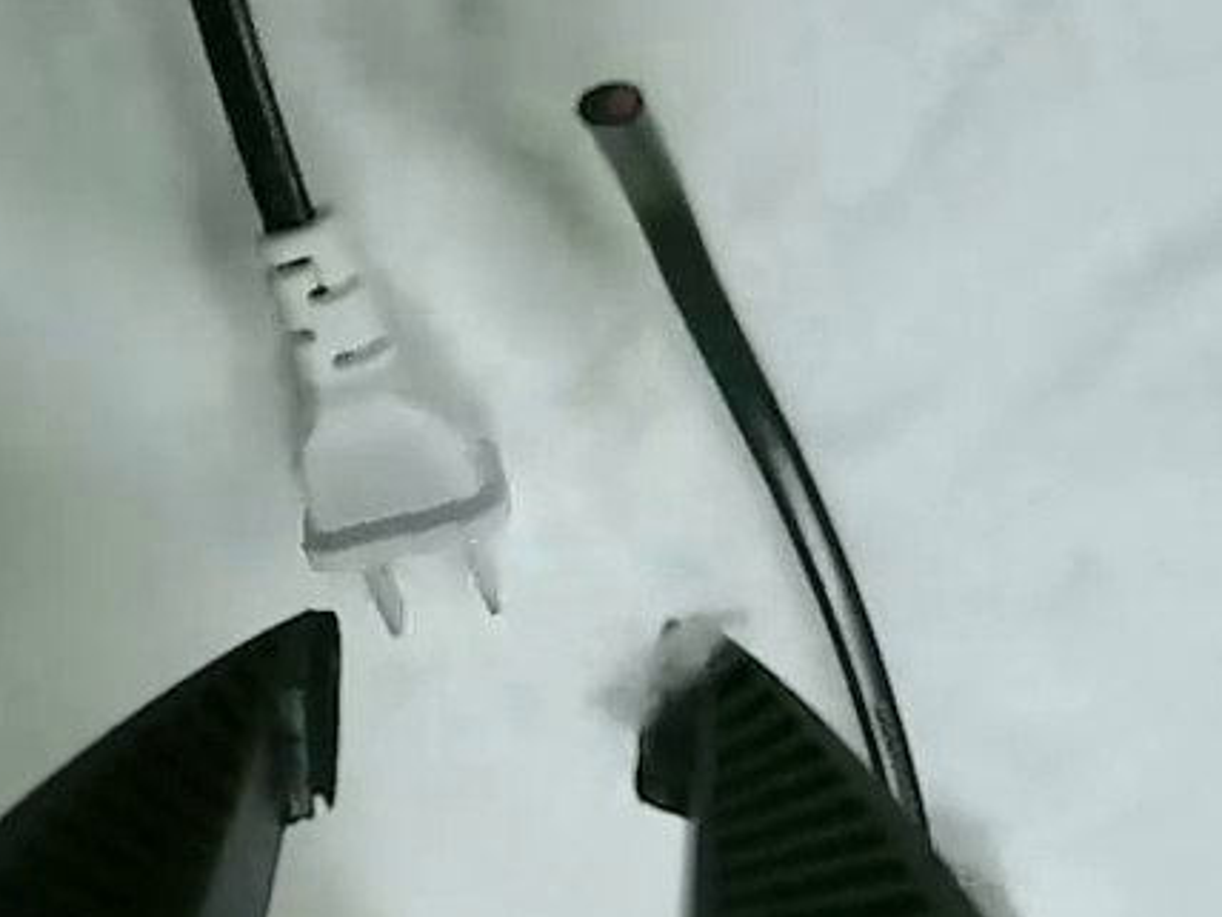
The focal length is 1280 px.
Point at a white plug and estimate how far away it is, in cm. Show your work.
Pixel: (401, 481)
Edge pixels: (300, 432), (465, 410)
Apparent span = √((465 - 300)² + (432 - 410)²) = 166 px
Actual span ≈ 1.9 cm
Depth = focal length × actual span / apparent span = 1280 × 1.9 / 166 = 14.7 cm
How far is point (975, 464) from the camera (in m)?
0.15
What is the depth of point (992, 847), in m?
0.18
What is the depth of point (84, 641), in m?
0.17
